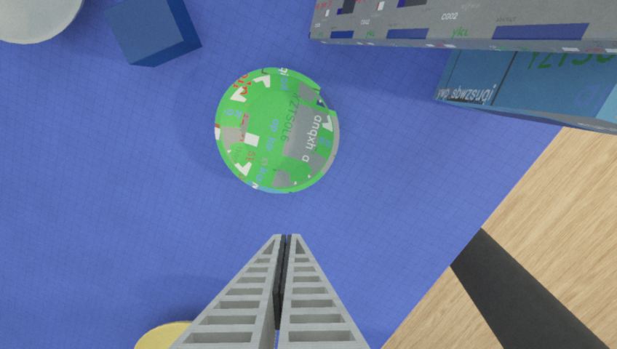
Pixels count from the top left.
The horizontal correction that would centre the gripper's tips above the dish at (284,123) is 4.0 centimetres.
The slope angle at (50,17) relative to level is 34°.
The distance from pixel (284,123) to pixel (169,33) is 10.4 centimetres.
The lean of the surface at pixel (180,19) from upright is 0°.
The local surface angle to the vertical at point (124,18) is 90°.
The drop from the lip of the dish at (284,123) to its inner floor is 1.5 centimetres.
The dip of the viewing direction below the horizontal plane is 71°.
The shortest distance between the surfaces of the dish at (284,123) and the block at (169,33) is 4.1 centimetres.
